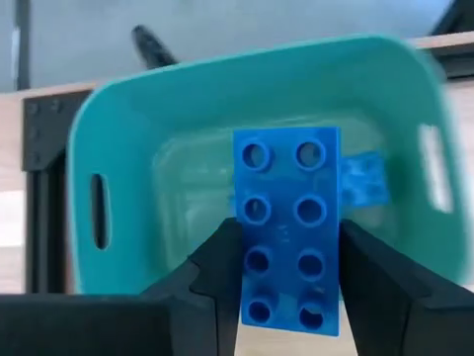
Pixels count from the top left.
A grasp on the blue two-by-four block requires a jaw opening of about 0.028 metres.
For the blue two-by-four block versus the teal bin, the deeper object is the teal bin.
Physically, the blue two-by-four block is about 0.060 metres in length.
A straight line from the blue two-by-four block at [286, 227] to the teal bin at [120, 130] would be 0.160 metres long.
